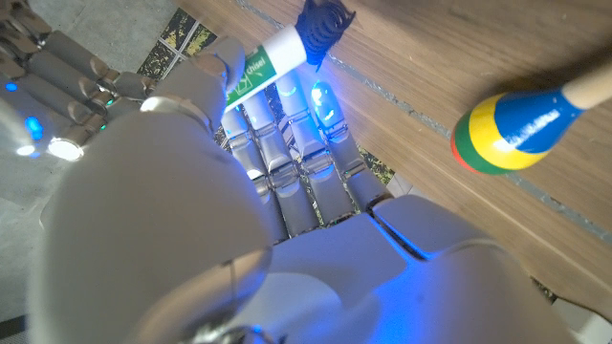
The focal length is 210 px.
What's the distance between the green label at (267, 64) and pixel (470, 246)?
12.1 centimetres.
Where along the depth axis is the toy rattle at (511, 129), counting from the camera?
14.3 centimetres.
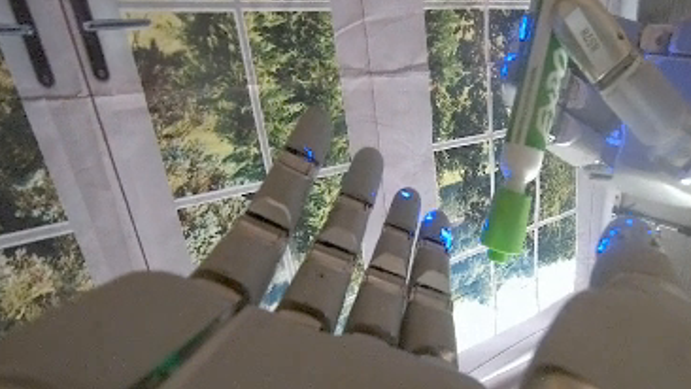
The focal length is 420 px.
What's the distance between the marker at (544, 63) and pixel (125, 231)?
50.0 centimetres.
Where along the depth axis is the marker at (544, 63), counting from the camera?
15.8 centimetres.
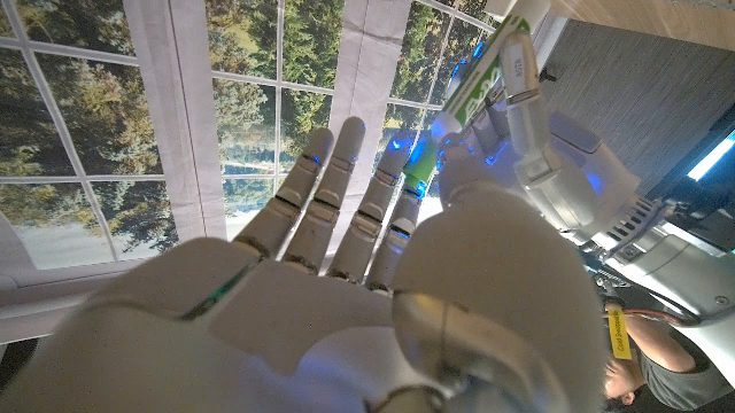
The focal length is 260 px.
What's the distance between pixel (587, 117) and pixel (540, 59)?
98.3 centimetres.
Where along the depth axis is pixel (402, 49), counting from the camera?
58.2 centimetres.
